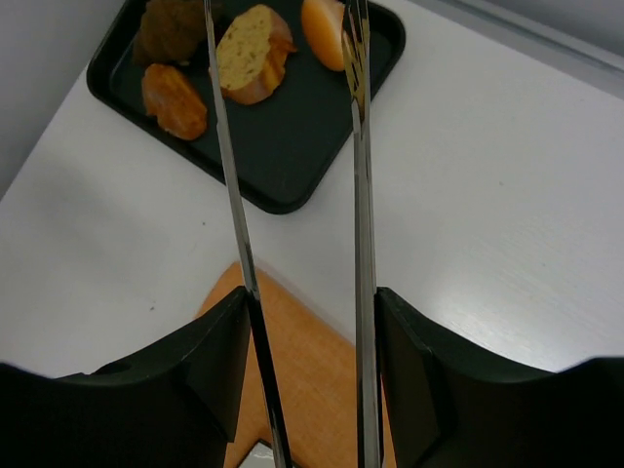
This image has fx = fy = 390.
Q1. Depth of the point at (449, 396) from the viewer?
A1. It's roughly 0.064 m from the lens.

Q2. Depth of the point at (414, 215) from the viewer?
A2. It's roughly 0.379 m from the lens.

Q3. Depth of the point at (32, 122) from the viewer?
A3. It's roughly 0.523 m from the lens.

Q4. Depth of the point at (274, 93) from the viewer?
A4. It's roughly 0.433 m from the lens.

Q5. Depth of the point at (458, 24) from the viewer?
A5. It's roughly 0.390 m from the lens.

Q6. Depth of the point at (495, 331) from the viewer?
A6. It's roughly 0.349 m from the lens.

